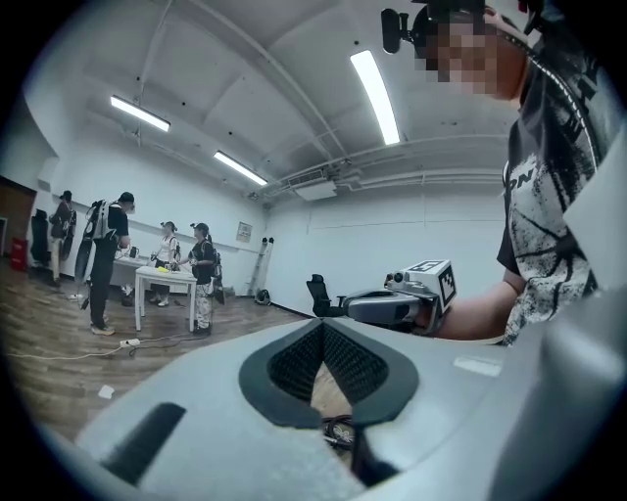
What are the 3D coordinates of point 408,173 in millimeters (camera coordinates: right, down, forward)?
(1466, -1216, 2062)

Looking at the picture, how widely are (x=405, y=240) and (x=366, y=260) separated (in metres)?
0.809

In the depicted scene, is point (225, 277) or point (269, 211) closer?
point (225, 277)

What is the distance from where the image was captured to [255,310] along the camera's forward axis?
3.166 m

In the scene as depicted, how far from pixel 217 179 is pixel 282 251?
269.8cm

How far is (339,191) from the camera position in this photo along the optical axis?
347.4cm

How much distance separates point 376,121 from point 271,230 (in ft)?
12.891

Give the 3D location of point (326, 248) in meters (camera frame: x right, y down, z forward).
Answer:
(0.184, 0.011, 3.329)

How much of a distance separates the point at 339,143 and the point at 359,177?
734mm

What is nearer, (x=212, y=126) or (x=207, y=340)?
(x=207, y=340)

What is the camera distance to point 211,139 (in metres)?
2.065

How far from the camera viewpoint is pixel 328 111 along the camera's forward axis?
1877mm

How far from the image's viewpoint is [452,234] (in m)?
2.020

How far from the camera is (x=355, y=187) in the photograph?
2810mm

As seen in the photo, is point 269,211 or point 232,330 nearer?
point 232,330

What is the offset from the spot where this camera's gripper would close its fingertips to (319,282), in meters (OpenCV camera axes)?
(0.019, 0.688, 2.977)

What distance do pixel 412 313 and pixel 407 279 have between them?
0.225 feet

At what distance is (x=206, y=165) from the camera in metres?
2.720

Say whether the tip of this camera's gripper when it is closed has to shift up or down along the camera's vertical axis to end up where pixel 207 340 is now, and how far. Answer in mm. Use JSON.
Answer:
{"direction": "down", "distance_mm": 1159}

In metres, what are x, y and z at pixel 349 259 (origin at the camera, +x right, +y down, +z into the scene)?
(0.628, 0.252, 2.981)

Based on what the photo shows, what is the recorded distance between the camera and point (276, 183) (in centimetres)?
360.9

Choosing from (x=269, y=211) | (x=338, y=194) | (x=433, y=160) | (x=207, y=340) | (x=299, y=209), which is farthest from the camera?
(x=269, y=211)

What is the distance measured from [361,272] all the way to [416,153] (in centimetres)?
247.7

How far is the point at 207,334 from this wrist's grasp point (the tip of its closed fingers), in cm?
246.2

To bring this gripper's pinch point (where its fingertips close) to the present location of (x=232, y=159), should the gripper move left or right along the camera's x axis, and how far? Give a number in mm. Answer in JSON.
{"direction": "left", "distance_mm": 1562}

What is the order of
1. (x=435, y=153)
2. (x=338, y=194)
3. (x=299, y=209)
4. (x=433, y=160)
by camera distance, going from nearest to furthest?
1. (x=435, y=153)
2. (x=433, y=160)
3. (x=338, y=194)
4. (x=299, y=209)

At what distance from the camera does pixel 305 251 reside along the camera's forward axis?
3.644 m
